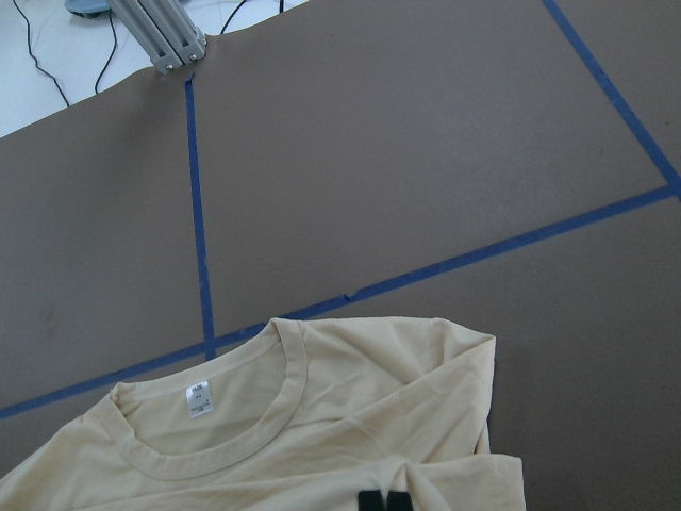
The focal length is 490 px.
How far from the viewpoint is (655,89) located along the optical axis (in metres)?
0.410

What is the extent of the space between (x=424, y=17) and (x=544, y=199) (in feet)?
0.866

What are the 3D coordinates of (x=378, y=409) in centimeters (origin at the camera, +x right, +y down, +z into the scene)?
(2.6, 11.2, 35.4)

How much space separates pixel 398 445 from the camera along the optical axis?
34.1 centimetres

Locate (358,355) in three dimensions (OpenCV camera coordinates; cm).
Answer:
(1.3, 7.9, 38.3)

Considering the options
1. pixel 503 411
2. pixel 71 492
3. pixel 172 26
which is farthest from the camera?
pixel 172 26

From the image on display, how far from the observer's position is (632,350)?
0.328m

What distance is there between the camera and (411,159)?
1.490 feet

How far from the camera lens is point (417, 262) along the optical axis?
1.329 ft

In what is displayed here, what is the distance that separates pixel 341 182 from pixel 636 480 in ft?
1.053

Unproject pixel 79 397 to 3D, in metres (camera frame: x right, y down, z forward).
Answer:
(-0.239, 0.131, 0.447)

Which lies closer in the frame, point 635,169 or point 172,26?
point 635,169

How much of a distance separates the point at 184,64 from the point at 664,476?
62.5 centimetres

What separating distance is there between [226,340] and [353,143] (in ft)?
0.730

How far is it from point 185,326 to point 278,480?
0.550ft

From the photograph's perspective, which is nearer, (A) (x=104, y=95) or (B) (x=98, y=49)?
(A) (x=104, y=95)

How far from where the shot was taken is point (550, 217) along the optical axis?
388mm

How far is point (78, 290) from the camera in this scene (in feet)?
1.659

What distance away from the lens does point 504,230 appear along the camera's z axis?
39.4cm

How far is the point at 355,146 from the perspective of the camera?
48.1cm

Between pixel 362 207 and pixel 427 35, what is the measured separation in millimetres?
215

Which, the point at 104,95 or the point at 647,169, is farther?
the point at 104,95

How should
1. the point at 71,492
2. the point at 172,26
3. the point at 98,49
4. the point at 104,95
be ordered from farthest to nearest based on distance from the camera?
the point at 98,49
the point at 104,95
the point at 172,26
the point at 71,492
